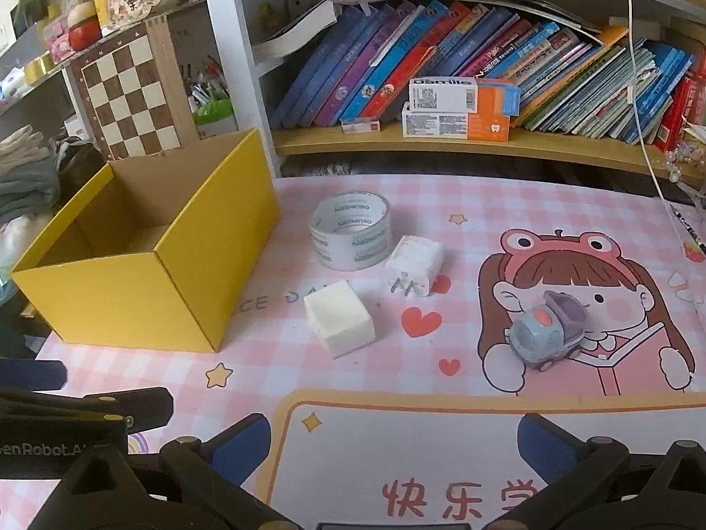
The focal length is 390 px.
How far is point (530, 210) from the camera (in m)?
0.429
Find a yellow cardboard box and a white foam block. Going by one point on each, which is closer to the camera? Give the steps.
Yellow cardboard box: at (148, 260), depth ≈ 23.4 cm
White foam block: at (340, 319), depth ≈ 29.7 cm
Depths: 23.4 < 29.7
Closer to the camera: yellow cardboard box
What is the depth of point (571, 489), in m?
0.067
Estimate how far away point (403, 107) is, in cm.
47.8
